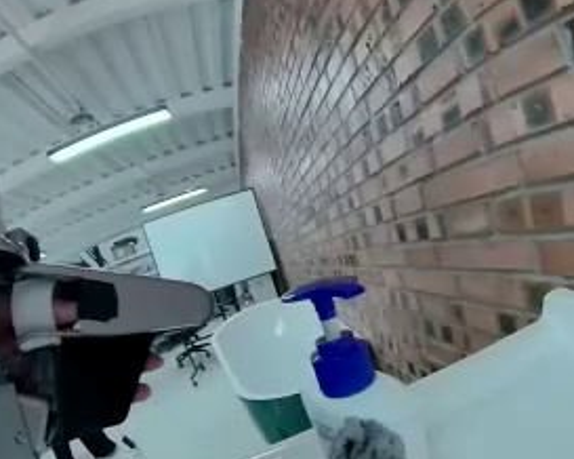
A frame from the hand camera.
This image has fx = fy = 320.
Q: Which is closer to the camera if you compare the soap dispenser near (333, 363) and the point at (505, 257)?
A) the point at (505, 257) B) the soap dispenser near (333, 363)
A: B
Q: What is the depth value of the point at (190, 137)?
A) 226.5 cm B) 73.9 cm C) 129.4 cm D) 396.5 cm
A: D
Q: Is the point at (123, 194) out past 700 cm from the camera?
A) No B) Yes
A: A
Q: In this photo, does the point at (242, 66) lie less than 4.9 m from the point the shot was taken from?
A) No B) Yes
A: B
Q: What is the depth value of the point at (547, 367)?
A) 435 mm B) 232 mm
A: B
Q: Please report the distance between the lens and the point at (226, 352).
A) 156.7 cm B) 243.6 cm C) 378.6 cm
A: A
